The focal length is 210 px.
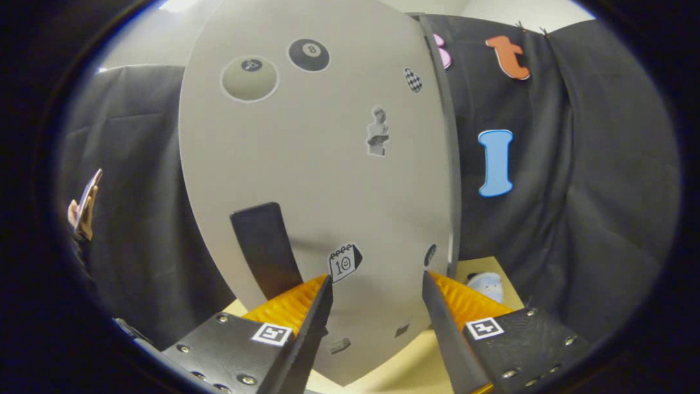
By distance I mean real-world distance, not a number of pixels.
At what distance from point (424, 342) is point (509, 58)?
131.8 cm

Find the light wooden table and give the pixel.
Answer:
[409,367]

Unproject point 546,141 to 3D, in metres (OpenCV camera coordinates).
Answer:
(0.877, -0.293, 0.618)

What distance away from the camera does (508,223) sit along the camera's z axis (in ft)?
2.826

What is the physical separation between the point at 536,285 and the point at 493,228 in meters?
0.767

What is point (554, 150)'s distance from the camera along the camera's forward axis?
60.6 cm

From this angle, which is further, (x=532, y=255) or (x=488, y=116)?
(x=532, y=255)

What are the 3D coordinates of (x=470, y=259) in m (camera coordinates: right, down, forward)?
(0.664, 0.411, 1.009)

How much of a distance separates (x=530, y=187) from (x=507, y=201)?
0.145 meters

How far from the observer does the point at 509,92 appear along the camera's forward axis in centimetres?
62.9

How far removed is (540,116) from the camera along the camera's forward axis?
59.5cm

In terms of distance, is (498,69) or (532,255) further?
(532,255)

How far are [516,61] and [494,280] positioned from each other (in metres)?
1.141

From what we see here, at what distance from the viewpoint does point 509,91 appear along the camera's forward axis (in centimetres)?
62.4

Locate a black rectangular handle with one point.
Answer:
[265, 248]

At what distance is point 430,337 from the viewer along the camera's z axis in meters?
0.447

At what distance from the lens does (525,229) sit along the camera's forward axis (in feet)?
2.730

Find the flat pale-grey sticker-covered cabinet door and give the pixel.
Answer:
(307,166)

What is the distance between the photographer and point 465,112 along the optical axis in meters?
0.749
